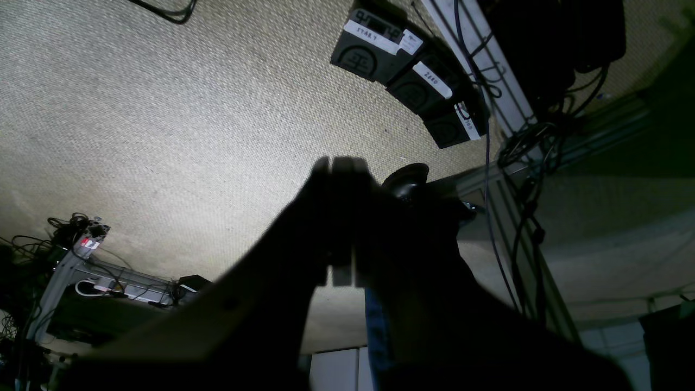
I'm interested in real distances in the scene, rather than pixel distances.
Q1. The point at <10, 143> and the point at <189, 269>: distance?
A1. 29.0in.

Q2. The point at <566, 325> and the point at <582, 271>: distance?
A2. 35.6in.

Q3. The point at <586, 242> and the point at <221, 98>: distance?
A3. 48.4in.

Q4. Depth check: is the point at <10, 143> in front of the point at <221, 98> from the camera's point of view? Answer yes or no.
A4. No.

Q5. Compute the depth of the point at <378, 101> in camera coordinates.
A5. 24.6in.

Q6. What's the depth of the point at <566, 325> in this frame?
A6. 20.6in.

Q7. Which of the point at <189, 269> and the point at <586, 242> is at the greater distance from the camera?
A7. The point at <189, 269>.

